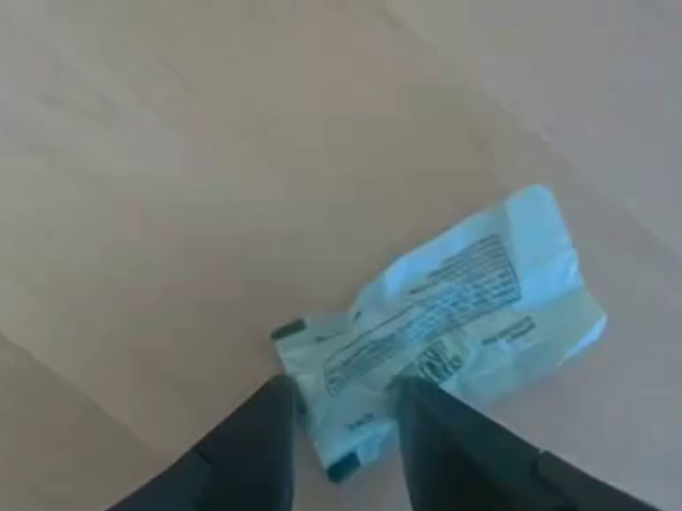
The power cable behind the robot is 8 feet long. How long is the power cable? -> 8 feet
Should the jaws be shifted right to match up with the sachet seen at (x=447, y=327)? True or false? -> True
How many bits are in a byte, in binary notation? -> 1000
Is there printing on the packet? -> Yes, there is.
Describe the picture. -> A crumpled, pale packet with printed text lies on a light beige surface, with two dark gripper fingers reaching in from the bottom.
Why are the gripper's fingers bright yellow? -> The gripper's fingers aren't yellow; they are black.
